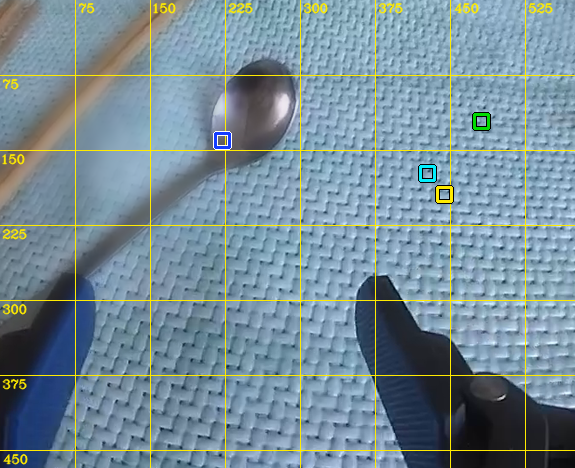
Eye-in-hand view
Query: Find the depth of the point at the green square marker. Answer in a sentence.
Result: I'd estimate 0.217 m.
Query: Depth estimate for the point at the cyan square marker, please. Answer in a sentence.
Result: The depth is 0.202 m.
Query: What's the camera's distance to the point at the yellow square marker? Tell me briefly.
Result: Close to 0.197 m.
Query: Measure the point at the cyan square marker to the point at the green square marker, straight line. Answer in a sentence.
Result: It's about 0.041 m.
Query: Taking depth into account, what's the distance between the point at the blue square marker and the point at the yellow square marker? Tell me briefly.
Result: Around 0.089 m.
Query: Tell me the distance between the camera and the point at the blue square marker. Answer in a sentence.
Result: I'd estimate 0.202 m.
